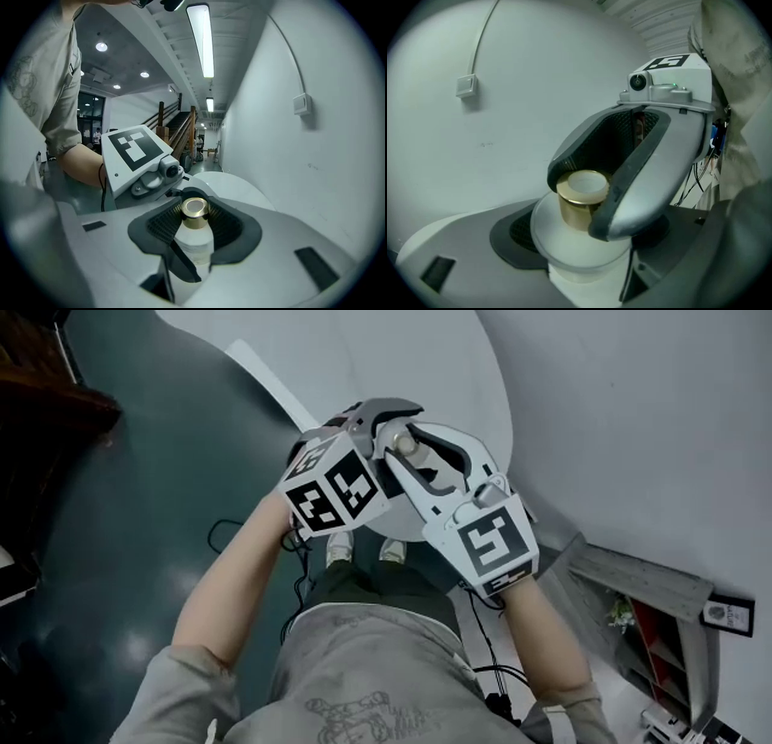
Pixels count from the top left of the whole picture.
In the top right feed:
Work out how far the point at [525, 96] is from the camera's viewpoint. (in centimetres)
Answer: Its depth is about 37.5 centimetres.
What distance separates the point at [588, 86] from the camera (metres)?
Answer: It's 0.525 metres away.
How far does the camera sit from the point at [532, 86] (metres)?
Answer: It's about 0.378 metres away.
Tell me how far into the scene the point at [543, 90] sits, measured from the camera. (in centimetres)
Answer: Roughly 40.7 centimetres from the viewpoint.
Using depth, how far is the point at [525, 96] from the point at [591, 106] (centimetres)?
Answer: Around 38.2 centimetres.
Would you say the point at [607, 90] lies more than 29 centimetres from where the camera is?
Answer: yep
